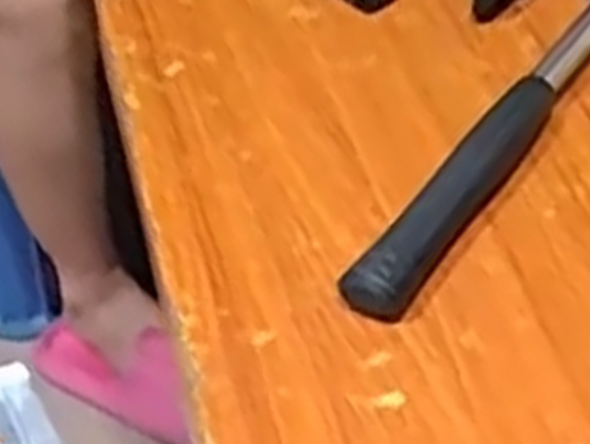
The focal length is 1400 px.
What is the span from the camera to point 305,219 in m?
0.528

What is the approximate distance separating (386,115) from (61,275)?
0.756 meters

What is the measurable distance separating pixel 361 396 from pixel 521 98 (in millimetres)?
156

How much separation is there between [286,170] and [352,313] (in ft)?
0.263

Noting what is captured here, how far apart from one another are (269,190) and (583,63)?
0.468ft

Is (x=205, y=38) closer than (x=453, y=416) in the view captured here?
No

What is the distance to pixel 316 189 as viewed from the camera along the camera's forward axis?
0.538 meters

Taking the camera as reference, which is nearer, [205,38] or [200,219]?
[200,219]

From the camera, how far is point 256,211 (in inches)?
20.90

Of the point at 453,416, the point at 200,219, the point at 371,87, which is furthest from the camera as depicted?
the point at 371,87

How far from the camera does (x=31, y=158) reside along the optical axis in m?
1.154

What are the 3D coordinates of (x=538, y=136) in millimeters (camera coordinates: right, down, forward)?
(94, -33, 550)

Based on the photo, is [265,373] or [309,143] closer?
[265,373]

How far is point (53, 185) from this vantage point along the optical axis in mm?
1186

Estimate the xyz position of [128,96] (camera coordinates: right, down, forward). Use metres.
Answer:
(-0.069, -0.052, 0.582)

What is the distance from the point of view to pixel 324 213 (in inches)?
20.86

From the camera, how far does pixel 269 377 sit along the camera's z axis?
474mm

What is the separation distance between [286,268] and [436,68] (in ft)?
0.440

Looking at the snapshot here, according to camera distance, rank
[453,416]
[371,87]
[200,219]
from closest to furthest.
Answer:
[453,416], [200,219], [371,87]

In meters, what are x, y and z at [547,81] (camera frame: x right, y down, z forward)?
(0.100, -0.056, 0.564)

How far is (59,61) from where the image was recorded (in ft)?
3.511

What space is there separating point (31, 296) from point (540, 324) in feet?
2.787

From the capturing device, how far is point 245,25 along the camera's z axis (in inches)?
24.63
